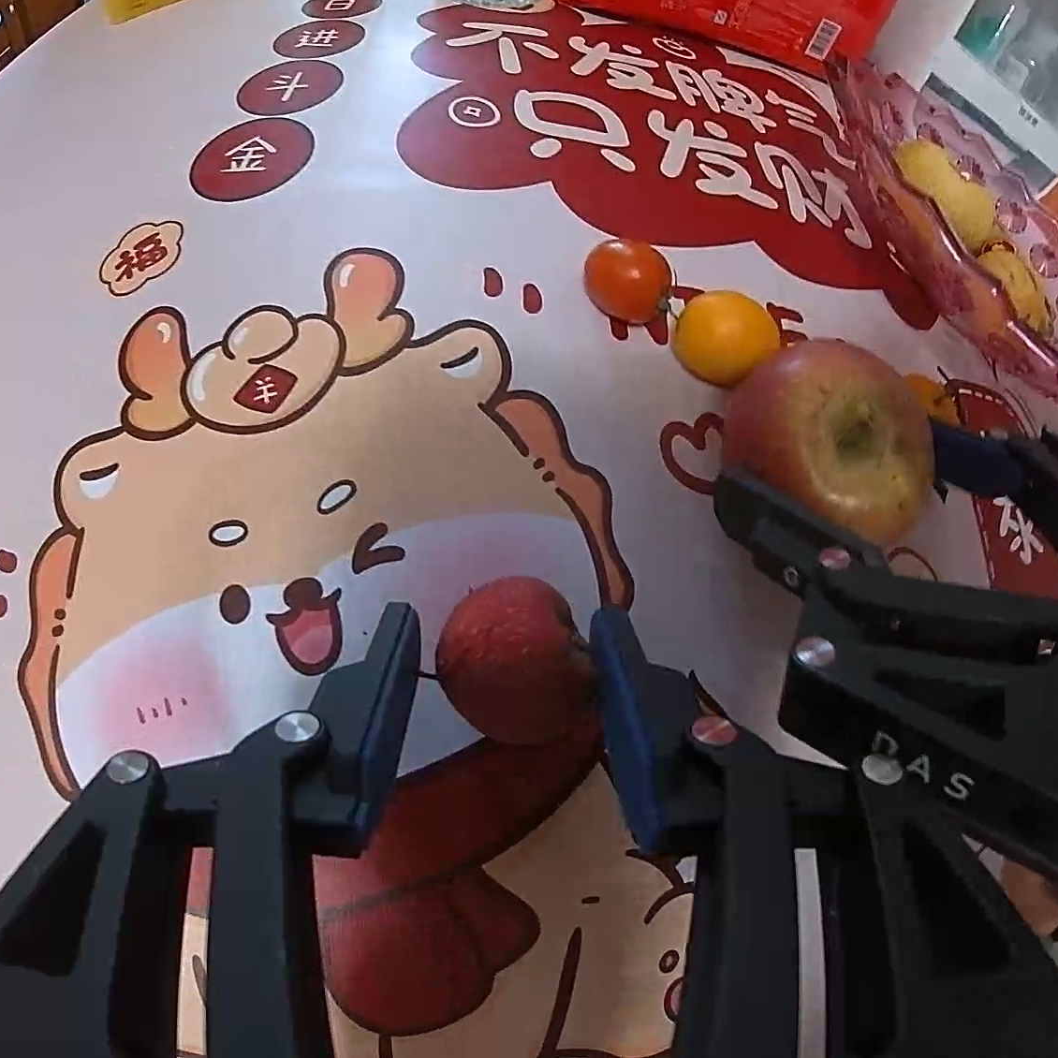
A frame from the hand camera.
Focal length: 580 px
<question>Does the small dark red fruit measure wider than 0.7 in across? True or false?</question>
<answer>True.</answer>
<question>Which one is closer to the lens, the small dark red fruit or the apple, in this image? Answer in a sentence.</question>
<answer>Of the two, the small dark red fruit and the apple, the one nearest the camera is the small dark red fruit.</answer>
